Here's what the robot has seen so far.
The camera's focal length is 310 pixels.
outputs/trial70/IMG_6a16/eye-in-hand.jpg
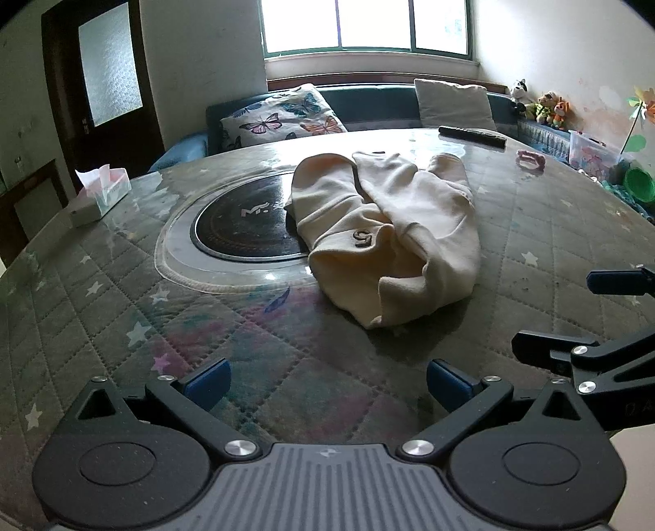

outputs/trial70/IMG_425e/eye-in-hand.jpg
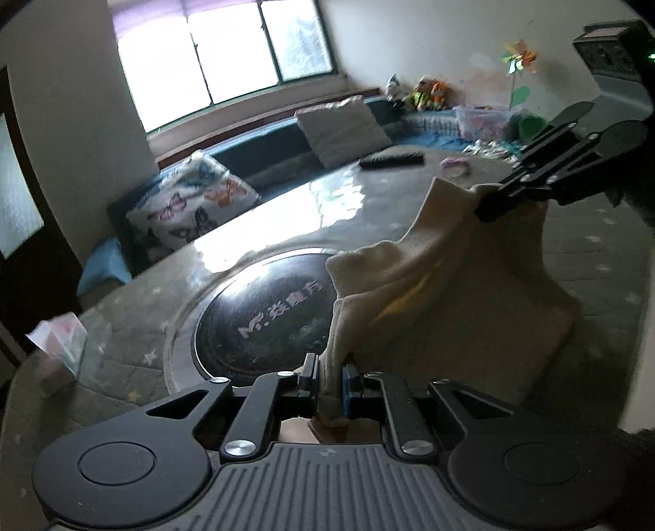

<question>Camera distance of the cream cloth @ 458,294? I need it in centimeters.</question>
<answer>18.6 centimetres.</answer>
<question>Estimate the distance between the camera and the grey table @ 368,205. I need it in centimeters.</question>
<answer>52.1 centimetres.</answer>
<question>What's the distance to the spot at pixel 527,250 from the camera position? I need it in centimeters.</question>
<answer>21.1 centimetres.</answer>
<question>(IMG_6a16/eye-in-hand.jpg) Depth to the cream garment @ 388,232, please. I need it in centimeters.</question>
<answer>20.8 centimetres.</answer>
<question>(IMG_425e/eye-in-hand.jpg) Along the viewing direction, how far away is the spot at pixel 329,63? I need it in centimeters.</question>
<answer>256.2 centimetres.</answer>
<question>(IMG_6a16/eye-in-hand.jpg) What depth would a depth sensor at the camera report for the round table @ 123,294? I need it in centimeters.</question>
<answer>24.2 centimetres.</answer>
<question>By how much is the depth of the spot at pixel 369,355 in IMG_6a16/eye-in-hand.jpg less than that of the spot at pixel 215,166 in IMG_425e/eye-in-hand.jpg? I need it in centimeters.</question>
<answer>135.9 centimetres.</answer>
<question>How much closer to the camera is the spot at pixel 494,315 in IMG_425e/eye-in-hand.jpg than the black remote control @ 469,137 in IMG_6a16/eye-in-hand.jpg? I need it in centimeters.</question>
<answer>38.4 centimetres.</answer>
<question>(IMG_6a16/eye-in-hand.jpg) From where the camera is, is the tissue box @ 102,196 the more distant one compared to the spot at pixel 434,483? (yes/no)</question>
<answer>Yes.</answer>
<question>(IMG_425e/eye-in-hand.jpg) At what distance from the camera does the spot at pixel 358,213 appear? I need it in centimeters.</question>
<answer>50.2 centimetres.</answer>
